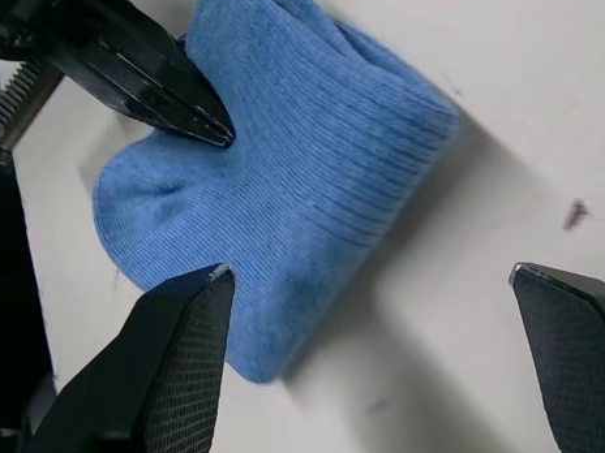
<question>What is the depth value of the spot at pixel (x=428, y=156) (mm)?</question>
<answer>111</answer>
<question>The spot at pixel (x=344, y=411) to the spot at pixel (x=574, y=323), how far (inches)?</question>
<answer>2.4</answer>
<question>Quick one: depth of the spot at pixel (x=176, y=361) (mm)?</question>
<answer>69</answer>
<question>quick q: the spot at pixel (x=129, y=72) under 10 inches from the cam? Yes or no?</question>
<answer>yes</answer>
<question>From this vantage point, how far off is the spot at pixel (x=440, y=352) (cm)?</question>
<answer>11.3</answer>
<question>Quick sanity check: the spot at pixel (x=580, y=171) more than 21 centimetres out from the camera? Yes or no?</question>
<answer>no</answer>
